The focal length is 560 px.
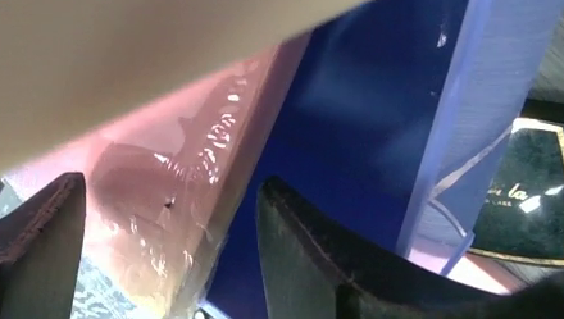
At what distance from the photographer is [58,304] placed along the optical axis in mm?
109

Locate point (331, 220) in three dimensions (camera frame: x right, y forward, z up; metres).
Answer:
(0.008, 0.107, -0.011)

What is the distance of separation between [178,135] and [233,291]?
4.5 centimetres

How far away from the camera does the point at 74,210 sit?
0.404 ft

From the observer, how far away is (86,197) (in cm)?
14.1

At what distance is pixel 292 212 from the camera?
0.114 metres

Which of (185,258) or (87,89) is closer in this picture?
(87,89)

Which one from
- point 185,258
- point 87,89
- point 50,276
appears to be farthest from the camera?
point 185,258

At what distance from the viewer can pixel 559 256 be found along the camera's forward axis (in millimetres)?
240

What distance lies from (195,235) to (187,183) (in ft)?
0.041

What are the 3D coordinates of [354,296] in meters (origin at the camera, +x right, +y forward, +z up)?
(0.008, 0.071, -0.016)

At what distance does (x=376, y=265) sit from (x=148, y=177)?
7.2 centimetres

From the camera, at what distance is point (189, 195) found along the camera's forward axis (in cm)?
13.4

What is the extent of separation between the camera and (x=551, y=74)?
8.94 inches

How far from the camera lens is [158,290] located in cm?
14.0

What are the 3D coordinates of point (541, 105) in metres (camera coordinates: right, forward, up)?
(0.096, 0.228, 0.021)

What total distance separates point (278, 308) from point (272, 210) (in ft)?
0.065

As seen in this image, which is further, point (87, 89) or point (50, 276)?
point (50, 276)

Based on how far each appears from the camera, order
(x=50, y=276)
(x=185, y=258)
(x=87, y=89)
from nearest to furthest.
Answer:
(x=87, y=89) → (x=50, y=276) → (x=185, y=258)

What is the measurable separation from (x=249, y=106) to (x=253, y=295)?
5.1 centimetres

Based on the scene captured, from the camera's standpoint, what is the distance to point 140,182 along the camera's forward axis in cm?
14.0
